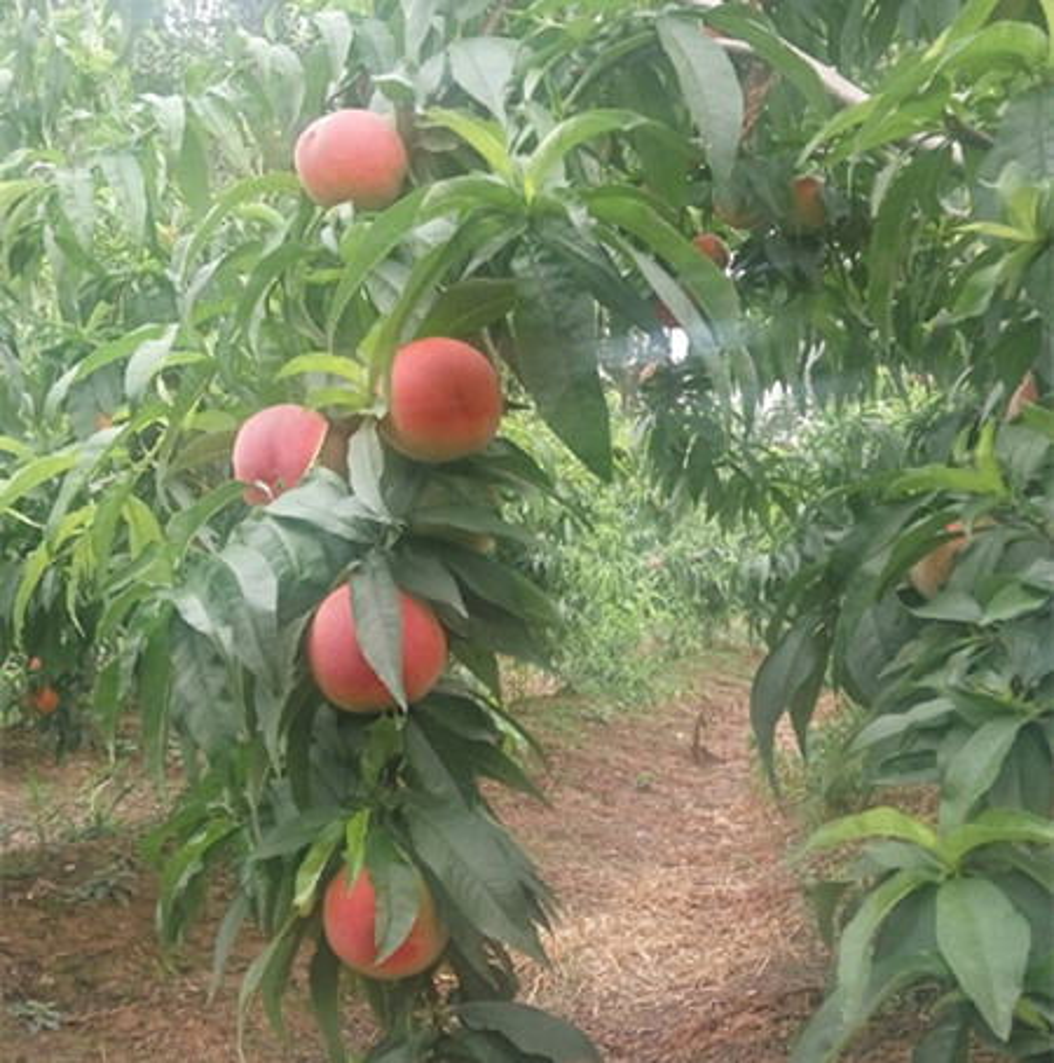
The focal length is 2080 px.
- the thin branch @ (860, 97) depth: 127.3 centimeters.
- breadth of the ripe peach @ (352, 661): 7.3 centimeters.
- max dimension of the green leaf @ (560, 354): 13.2 centimeters.
- 3D dist the cluster of peaches @ (422, 431) to the thin branch @ (860, 97): 35.0 centimeters.
- the cluster of peaches @ (422, 431) major axis length: 49.8 centimeters.
- the green leaf @ (560, 354) width: 4.4 centimeters.
